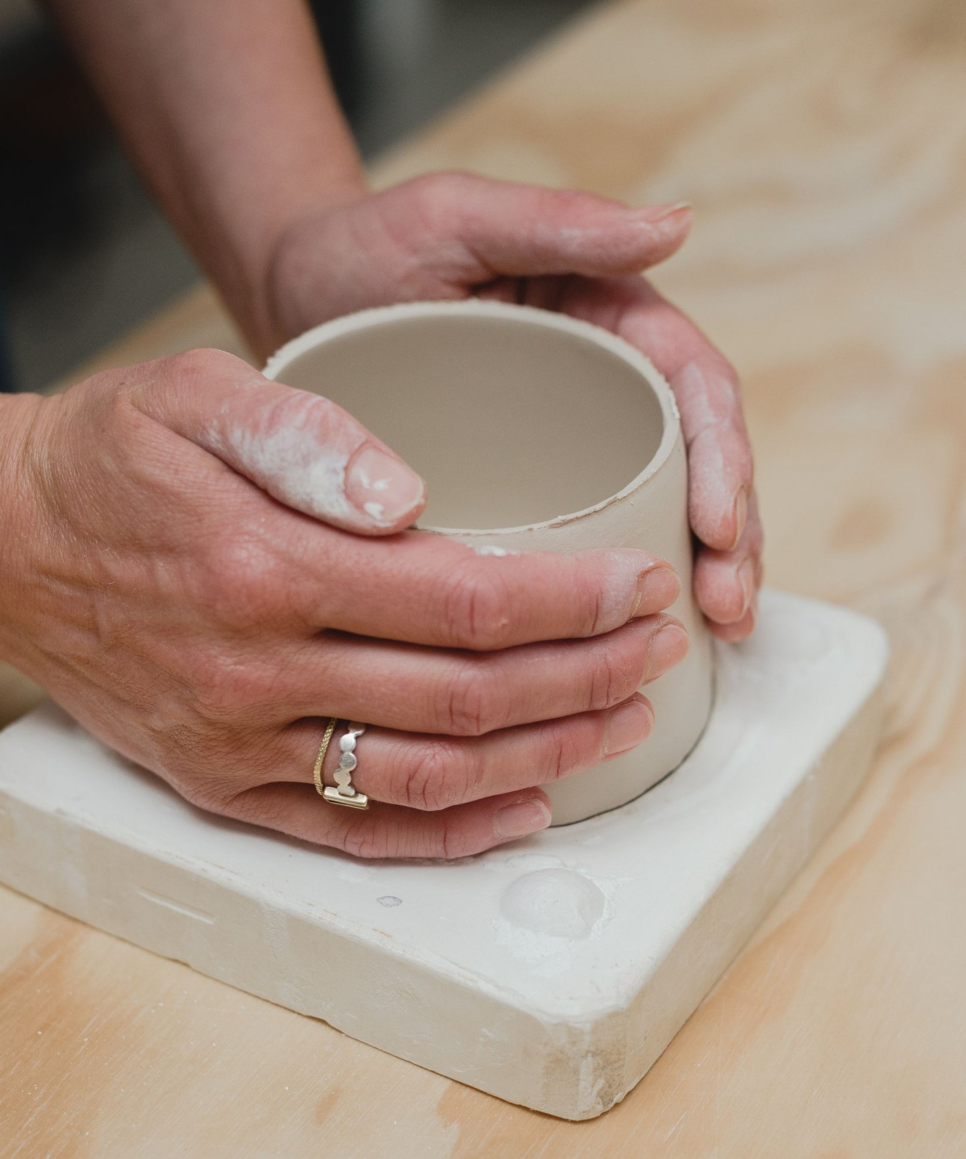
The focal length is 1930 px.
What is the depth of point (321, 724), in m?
0.399
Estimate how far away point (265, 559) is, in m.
0.379
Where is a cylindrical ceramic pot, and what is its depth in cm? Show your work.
Position in the image: (530, 466)
Edges: (410, 304), (706, 716)
Size in the image = sqrt((706 - 410)**2 + (716 - 304)**2) = 507 px
Real size ~ 11.7 cm
Distance from the camera = focal length * real size / size in the image = 1930 * 11.7 / 507 = 44.5 cm
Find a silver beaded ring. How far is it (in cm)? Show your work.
Position in the image: (347, 770)
Edges: (345, 805), (351, 721)
Size in the image = sqrt((351 - 345)**2 + (805 - 721)**2) = 84 px
Real size ~ 1.7 cm
Distance from the camera = focal length * real size / size in the image = 1930 * 1.7 / 84 = 39.1 cm
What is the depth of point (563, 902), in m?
0.404
